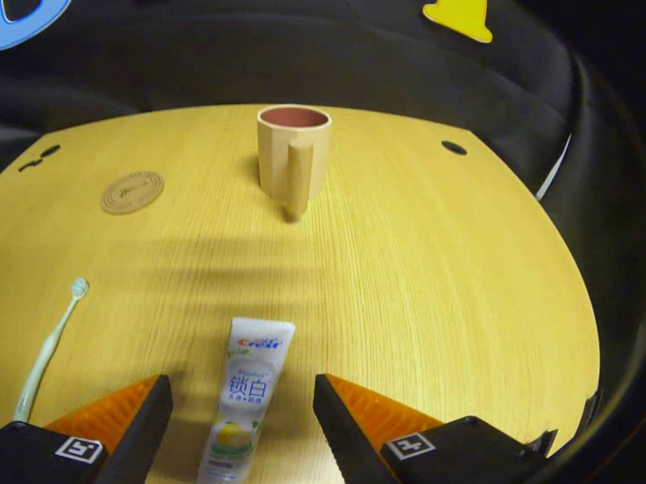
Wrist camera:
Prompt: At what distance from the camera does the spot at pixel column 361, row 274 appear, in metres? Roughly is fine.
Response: 0.26

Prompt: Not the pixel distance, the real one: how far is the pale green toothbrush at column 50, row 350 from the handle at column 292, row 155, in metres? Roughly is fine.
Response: 0.29

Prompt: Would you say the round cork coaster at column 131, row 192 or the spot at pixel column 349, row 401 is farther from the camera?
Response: round cork coaster at column 131, row 192

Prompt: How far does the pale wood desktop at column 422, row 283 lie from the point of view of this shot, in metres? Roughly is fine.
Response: 0.26

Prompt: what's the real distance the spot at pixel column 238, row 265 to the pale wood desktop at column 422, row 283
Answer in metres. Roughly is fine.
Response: 0.17

